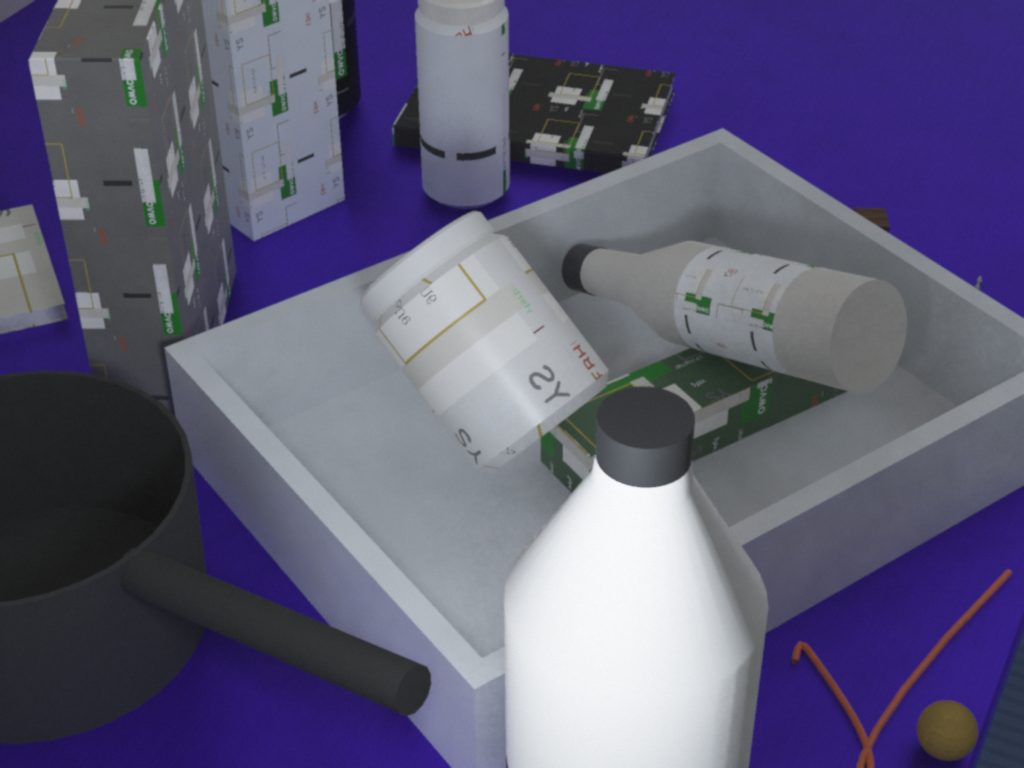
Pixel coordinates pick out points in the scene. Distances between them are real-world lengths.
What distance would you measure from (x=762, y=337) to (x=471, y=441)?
0.166 m

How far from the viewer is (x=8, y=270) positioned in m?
1.114

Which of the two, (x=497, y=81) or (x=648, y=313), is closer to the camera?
(x=648, y=313)

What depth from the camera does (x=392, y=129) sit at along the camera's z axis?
124.7 centimetres

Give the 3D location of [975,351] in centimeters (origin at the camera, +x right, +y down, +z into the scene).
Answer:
(26.4, -1.8, 98.6)

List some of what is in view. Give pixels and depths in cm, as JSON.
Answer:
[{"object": "bottle", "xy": [754, 309], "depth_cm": 92.1}, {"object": "jar", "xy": [483, 341], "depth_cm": 86.6}]

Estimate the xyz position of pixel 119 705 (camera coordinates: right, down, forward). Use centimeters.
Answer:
(-18.9, 15.5, 83.5)

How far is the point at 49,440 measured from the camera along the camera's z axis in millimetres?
922

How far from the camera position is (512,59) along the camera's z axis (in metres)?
1.323

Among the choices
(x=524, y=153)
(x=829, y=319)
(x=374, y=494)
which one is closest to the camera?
(x=829, y=319)

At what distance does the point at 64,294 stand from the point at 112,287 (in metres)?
0.180

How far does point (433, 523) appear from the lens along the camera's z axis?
3.087 ft

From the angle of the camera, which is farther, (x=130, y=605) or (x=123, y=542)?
(x=123, y=542)

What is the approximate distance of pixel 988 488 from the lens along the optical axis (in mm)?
944

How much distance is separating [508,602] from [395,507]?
0.382 m

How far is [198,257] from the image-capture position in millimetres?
1008

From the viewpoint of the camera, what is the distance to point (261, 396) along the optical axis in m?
0.990

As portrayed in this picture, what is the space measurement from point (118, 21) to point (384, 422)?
27.1 cm
